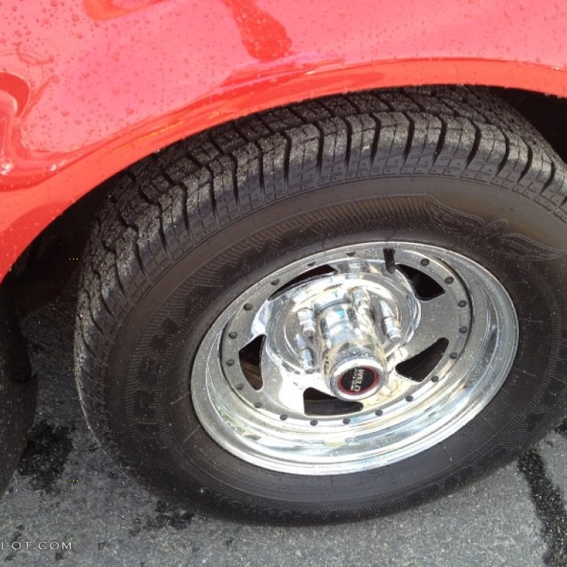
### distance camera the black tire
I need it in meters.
1.23

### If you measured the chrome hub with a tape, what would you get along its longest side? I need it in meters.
0.43

